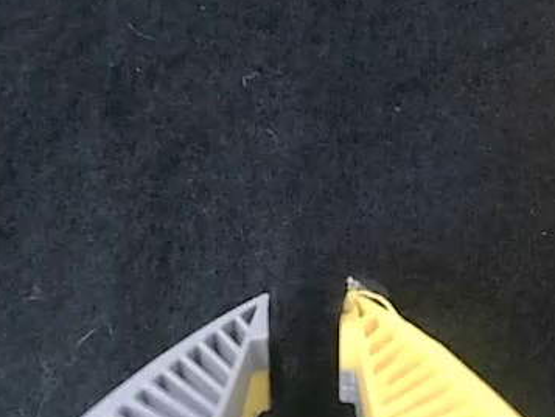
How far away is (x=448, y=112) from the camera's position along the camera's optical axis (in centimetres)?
14.4

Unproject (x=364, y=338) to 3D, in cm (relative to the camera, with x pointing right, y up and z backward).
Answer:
(1.4, -2.1, -11.5)

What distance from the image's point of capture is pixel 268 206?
143 mm

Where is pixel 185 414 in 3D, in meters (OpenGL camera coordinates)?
(-0.012, -0.027, -0.095)

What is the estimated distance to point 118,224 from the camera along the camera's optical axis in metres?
0.144

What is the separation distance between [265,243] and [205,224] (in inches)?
0.49

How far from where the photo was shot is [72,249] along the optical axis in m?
0.144

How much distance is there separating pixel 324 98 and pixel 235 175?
0.024 metres

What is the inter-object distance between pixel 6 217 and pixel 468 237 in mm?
93

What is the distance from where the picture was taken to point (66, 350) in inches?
5.53

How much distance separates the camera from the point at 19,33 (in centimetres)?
15.1

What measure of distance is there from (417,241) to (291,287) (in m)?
0.027

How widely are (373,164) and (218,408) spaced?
65 mm

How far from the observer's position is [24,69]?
0.150 metres

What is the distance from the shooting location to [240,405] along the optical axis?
10.6cm

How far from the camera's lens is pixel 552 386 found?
13.5cm

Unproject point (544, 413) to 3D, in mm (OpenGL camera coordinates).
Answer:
(51, -39, -135)

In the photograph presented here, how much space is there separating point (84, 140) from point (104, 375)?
1.86 inches
